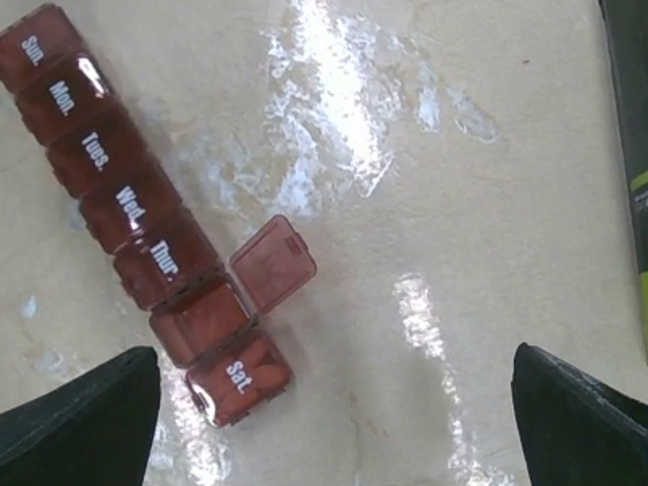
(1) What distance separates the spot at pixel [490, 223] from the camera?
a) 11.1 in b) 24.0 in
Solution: a)
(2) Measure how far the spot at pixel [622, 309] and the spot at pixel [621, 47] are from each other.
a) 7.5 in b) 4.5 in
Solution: b)
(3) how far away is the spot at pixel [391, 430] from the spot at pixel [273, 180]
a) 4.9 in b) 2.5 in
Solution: a)
